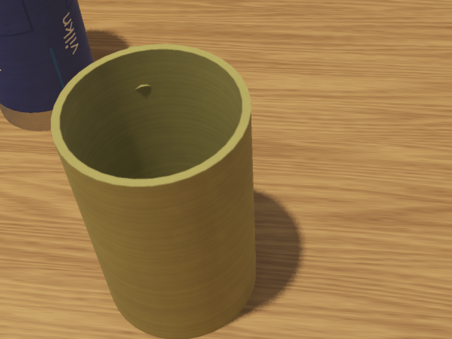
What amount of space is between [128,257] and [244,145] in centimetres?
6.1

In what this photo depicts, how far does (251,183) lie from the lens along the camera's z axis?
0.247m

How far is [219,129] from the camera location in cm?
26.9

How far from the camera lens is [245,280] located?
282 mm

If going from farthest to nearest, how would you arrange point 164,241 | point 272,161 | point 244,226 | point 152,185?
point 272,161, point 244,226, point 164,241, point 152,185

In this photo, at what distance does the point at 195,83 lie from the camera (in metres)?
0.257

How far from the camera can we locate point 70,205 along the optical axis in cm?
33.9

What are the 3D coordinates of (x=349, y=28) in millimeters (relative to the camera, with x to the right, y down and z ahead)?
(79, -91, 420)

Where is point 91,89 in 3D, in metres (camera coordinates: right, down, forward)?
(-0.051, -0.030, 0.247)

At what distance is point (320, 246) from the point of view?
0.315 m

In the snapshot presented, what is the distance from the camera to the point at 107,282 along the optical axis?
281 millimetres

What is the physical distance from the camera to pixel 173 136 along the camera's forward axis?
0.934ft

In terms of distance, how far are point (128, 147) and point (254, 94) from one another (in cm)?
12.5

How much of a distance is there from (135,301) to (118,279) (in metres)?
0.014

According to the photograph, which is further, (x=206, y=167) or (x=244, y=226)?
(x=244, y=226)

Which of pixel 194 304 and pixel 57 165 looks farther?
pixel 57 165

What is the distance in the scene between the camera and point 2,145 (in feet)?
1.212

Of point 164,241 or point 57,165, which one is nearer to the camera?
point 164,241

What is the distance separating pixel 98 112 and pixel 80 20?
0.379 feet

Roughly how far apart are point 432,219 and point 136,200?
0.564 ft

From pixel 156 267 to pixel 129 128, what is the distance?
6.4 centimetres

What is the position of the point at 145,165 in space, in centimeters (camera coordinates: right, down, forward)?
(-3.7, -0.2, 29.5)

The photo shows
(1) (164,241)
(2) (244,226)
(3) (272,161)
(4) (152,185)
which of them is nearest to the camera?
(4) (152,185)
